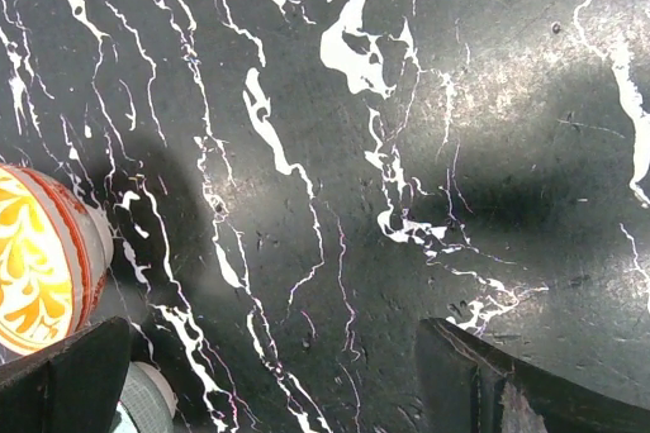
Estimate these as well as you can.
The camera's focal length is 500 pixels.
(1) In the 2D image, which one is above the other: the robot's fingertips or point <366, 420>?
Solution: the robot's fingertips
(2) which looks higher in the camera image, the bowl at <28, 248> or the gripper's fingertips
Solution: the bowl at <28, 248>
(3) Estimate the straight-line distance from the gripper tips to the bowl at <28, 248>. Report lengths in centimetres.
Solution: around 22.9 cm
